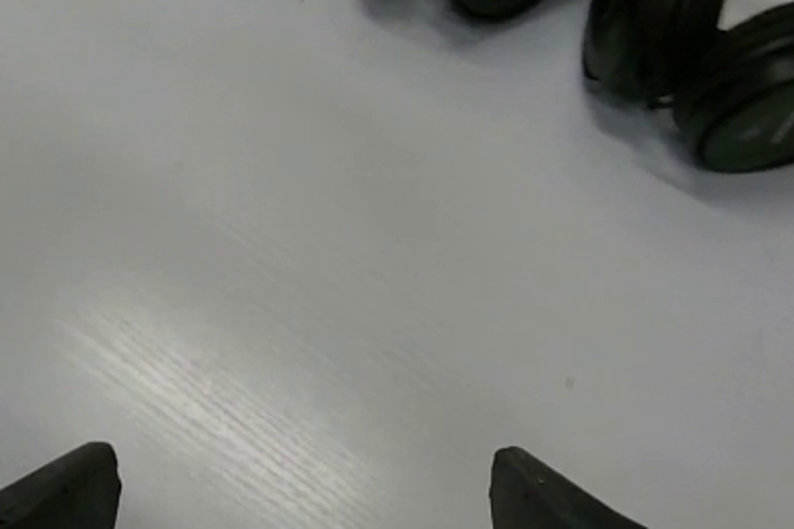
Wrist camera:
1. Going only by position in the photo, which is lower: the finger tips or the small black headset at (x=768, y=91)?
The finger tips.
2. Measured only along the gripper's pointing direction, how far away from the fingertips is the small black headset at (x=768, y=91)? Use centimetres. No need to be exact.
16 cm.
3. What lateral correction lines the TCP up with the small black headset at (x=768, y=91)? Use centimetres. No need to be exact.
15 cm to the right.
